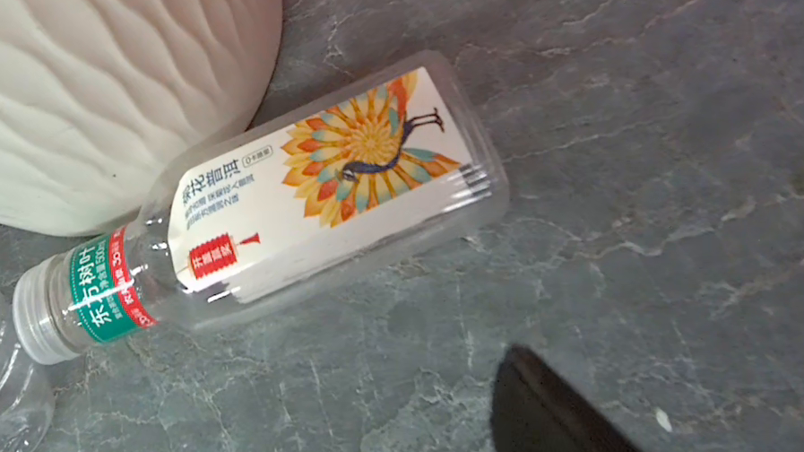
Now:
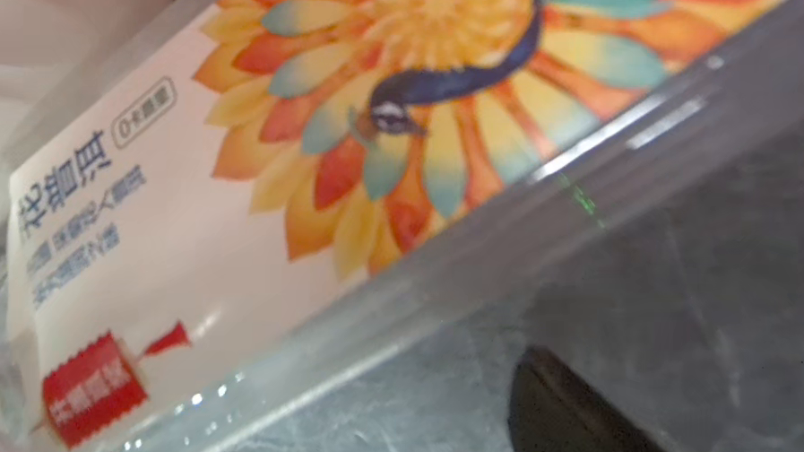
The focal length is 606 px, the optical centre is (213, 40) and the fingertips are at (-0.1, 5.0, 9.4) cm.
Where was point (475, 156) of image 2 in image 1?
[372, 193]
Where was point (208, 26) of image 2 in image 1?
[289, 131]
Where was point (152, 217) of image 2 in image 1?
[254, 194]
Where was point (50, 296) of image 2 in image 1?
[201, 218]
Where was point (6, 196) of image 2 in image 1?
[180, 180]
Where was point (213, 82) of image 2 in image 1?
[288, 150]
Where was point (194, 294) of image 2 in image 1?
[265, 224]
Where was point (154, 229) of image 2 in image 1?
[254, 198]
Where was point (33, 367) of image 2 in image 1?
[184, 245]
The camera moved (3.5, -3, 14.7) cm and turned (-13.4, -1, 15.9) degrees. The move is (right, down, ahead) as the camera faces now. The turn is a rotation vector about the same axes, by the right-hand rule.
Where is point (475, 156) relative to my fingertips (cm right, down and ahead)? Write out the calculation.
In image 1: (372, 193)
Lens distortion: small, but non-square pixels can throw off triangulation
Estimated depth ≈ 6.9 cm
Right of the camera = (x - centre x) × depth / focal length = (475 - 213) × 6.9 / 606 = 3.0 cm
Down from the camera = (y - centre y) × depth / focal length = (156 - 40) × 6.9 / 606 = 1.3 cm
From the fingertips = (right, down, depth) - fingertips = (3.0, 1.3, 6.9) - (-0.1, 5.0, 9.4) = (3.1, -3.7, -2.5) cm
Between the fingers? no
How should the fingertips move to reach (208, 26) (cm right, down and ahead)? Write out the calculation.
In image 1: (289, 131)
Lens distortion: small
With the camera's turn undone = (289, 131) rotated by (13.4, 1, -15.9) degrees = (302, -35)
Shift in x = 302 - 208 = 94 px
Pixels from centre = 302 - 213 = 89 px
Depth = (focal length × move right - pixels from centre × move ahead) / shift = (606 × 3.5 - 89 × 14.7) / 94 = (2121 - 1308.3) / 94 = 812.7 / 94 = 8.6 cm
Right of the camera = (x - centre x) × depth / focal length = (208 - 213) × 8.6 / 606 = -0.1 cm
Down from the camera = (y - centre y) × depth / focal length = (26 - 40) × 8.6 / 606 = -0.2 cm
From the fingertips = (right, down, depth) - fingertips = (-0.1, -0.2, 8.6) - (-0.1, 5.0, 9.4) = (0.0, -5.2, -0.8) cm
Between the fingers? no
